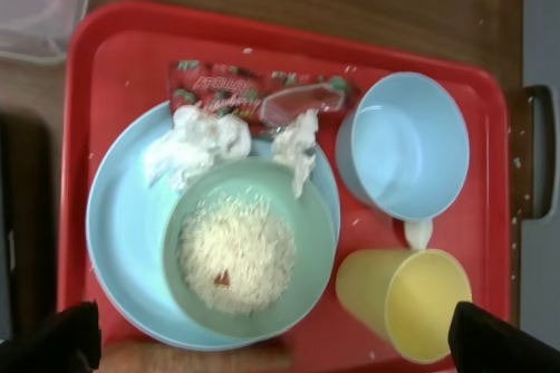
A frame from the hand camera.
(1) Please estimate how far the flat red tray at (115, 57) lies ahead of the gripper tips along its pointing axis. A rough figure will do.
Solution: Approx. 20 centimetres
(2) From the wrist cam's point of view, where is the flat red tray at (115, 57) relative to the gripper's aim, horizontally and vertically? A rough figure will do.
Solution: 12 centimetres left, 5 centimetres up
